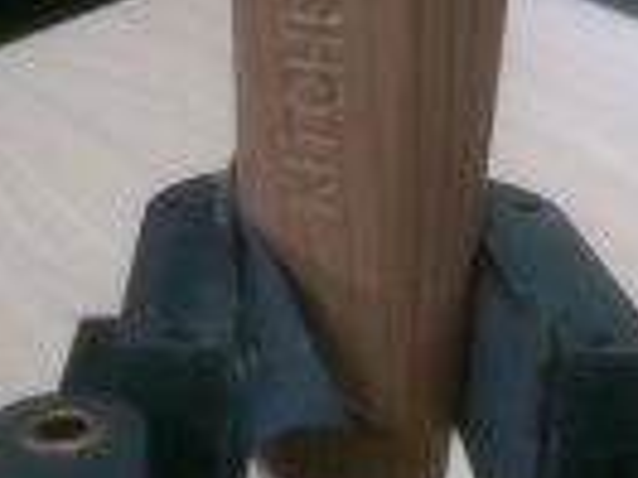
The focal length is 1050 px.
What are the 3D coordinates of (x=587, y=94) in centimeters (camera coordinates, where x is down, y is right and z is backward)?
(-7.0, 12.7, -50.8)

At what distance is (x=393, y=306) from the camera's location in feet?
0.30

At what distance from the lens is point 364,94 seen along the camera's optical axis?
0.08 m

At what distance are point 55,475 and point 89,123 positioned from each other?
1.522ft

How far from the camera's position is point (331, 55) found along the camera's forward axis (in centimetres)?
8.1

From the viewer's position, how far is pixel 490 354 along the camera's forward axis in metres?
0.09

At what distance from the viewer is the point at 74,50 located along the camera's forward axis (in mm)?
570

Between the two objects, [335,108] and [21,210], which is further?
[21,210]

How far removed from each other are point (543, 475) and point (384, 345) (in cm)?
1.9

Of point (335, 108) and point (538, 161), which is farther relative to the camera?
point (538, 161)

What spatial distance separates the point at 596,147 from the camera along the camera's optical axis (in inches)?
18.60

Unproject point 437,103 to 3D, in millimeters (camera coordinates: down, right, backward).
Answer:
(-11, 9, -82)

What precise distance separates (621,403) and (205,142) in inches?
16.85

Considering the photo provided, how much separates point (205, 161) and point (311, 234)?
397 mm

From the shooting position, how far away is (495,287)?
0.292ft

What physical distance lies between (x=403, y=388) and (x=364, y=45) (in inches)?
1.25

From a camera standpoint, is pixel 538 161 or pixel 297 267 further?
pixel 538 161

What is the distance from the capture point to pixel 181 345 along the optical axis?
74 mm

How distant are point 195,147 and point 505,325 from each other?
41.2 cm

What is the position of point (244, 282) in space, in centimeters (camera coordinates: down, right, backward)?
(0.4, -0.7, -9.1)

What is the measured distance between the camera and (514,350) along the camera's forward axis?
8.4 centimetres
